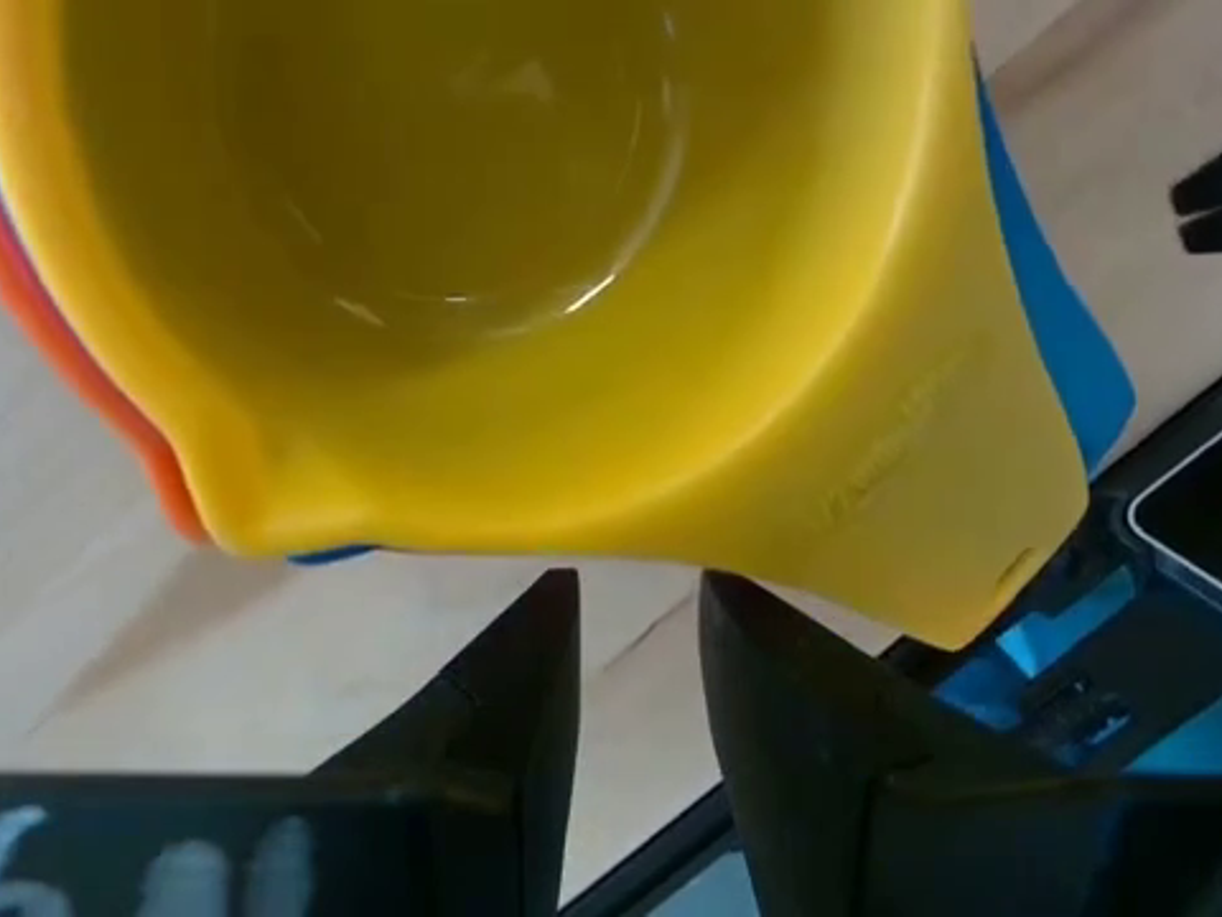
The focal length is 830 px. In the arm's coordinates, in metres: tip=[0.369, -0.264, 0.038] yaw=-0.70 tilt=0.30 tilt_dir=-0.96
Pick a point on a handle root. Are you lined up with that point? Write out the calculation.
Handle root: pixel (874, 548)
Where the gripper would land: (561, 474)
Error right in the picture ≈ 0.020 m
Error up in the picture ≈ 0.015 m (measured in the arm's xy plane; from this camera angle, the point appears below the landing spot)
Picture right, in the arm's axes = (cos(yaw), sin(yaw)) = (cos(-0.70), sin(-0.70)) = (0.765, -0.644)
Picture up, in the arm's axes = (-sin(yaw), cos(yaw)) = (0.644, 0.765)
Move = error right × picture right + error up × picture up = 0.020 × (0.765, -0.644) + 0.015 × (0.644, 0.765) = (0.025, -0.001) m
Goal = tip + move = (0.369, -0.264) + (0.025, -0.001) = (0.394, -0.265) m
Distance to move = √(0.025² + (-0.001)²) = 0.025 m
Lined up (within 0.02 m)? 0.025 ≥ 0.02, so no
